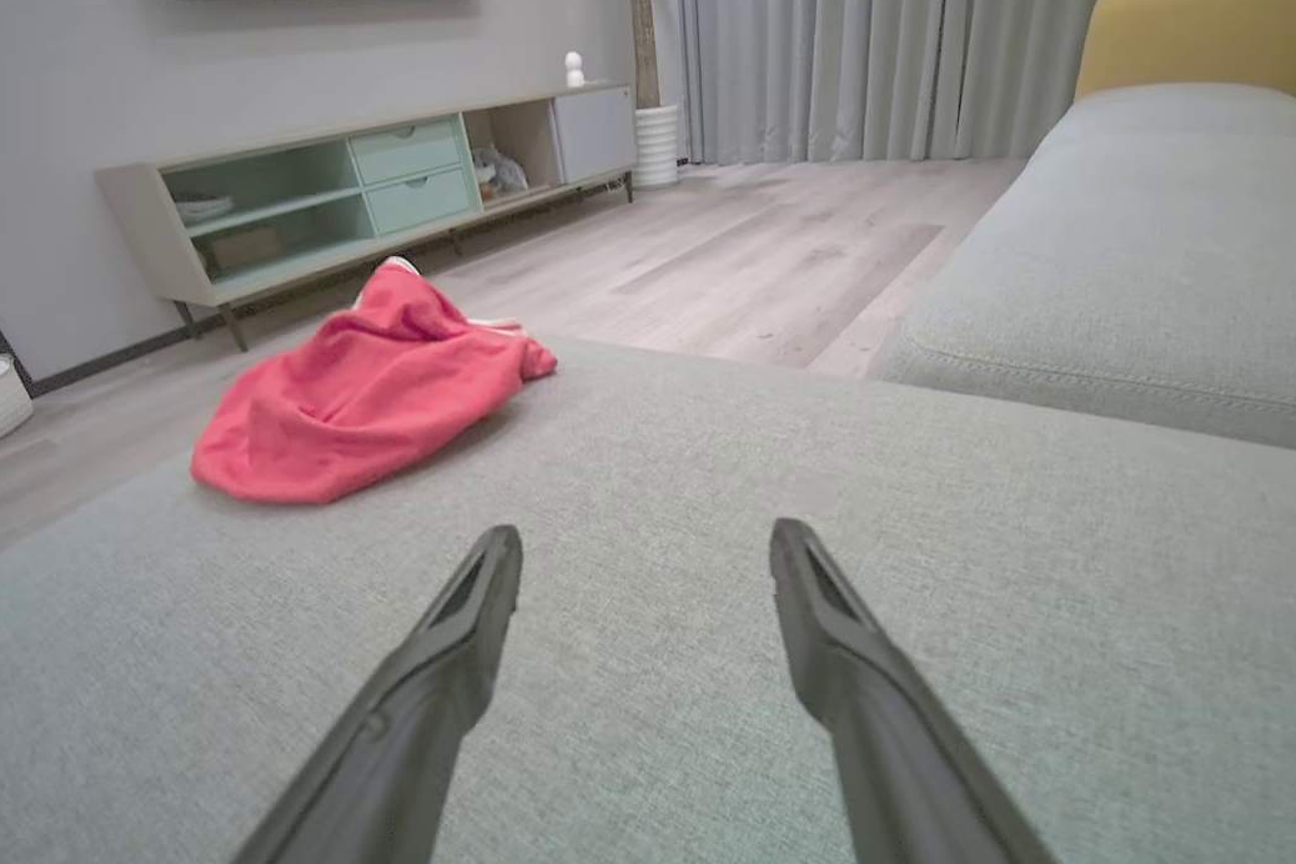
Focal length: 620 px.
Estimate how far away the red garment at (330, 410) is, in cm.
33.7
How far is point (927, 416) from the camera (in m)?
0.31
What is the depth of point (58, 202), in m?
1.59
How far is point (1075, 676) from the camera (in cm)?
17.0
